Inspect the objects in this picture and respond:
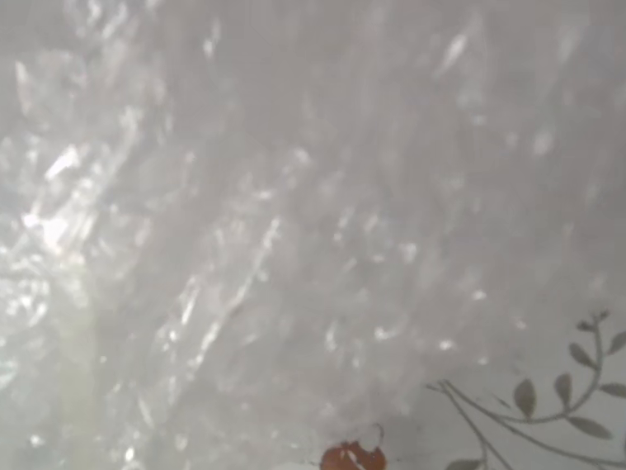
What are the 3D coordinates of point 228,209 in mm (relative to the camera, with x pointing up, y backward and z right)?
(3, -70, -11)

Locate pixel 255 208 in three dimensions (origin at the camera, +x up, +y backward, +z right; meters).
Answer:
(0.003, -0.070, -0.008)

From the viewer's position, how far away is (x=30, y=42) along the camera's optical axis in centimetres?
6.1

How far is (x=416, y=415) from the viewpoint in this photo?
0.133 metres

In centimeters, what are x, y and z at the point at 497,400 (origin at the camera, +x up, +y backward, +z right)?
(-3.4, -12.9, 3.8)

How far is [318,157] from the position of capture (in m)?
0.069

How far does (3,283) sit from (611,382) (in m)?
0.116

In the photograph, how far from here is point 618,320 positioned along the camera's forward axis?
127 millimetres

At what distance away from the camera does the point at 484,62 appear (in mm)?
70

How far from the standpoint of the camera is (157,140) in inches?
2.58

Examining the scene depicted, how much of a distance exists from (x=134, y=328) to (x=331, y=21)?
0.147 ft

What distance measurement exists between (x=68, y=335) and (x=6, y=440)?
2.4cm

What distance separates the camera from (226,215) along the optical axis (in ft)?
0.230

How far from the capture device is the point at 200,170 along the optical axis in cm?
6.8

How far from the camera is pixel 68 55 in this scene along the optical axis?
0.203 ft
